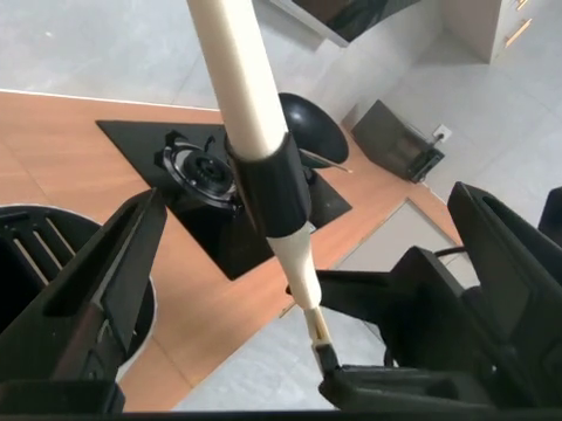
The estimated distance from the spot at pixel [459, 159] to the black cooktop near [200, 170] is 4.5 feet.
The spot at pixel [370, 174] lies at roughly 4.8 feet from the camera.
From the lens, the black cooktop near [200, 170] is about 2.3 feet away.
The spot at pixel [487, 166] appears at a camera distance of 5.3 feet.
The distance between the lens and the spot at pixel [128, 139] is 2.3 feet.
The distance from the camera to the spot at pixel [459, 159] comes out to 5.5 feet.
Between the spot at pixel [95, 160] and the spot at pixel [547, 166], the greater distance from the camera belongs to the spot at pixel [547, 166].
